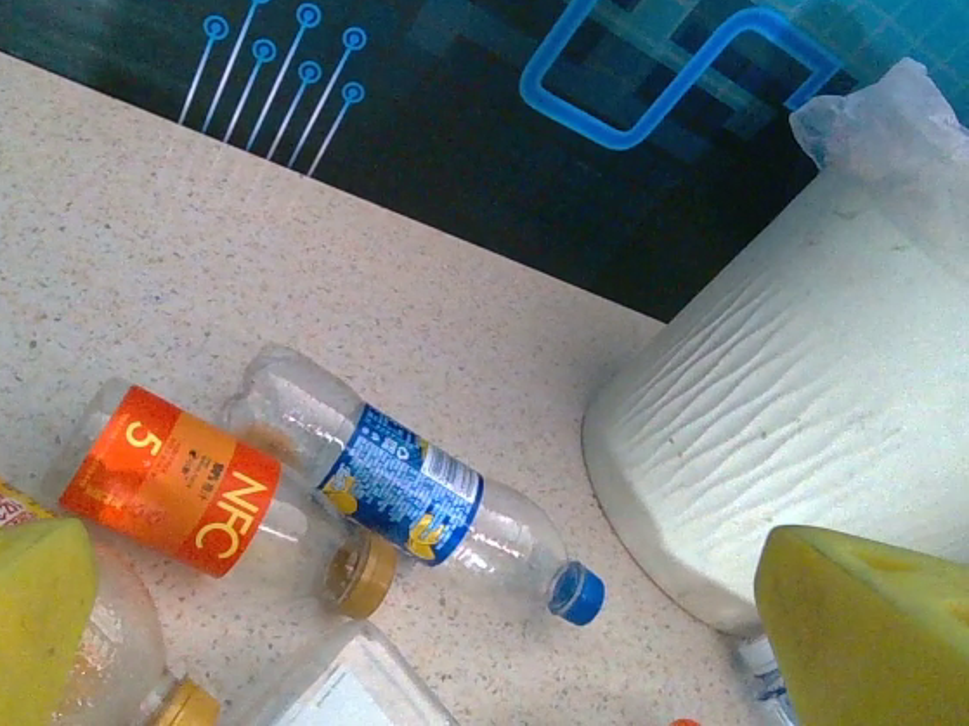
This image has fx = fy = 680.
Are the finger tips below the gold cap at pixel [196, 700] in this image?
no

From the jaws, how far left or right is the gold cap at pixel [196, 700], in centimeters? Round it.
left by 8

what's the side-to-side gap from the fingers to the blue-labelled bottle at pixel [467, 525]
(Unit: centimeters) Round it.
right by 2

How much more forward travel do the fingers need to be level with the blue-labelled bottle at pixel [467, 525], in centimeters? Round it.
19

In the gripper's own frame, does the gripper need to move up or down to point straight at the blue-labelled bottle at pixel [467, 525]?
down

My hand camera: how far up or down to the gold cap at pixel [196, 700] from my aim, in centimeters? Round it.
down by 16

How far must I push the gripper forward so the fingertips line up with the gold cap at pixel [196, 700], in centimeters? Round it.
8

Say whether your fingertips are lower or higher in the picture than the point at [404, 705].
higher

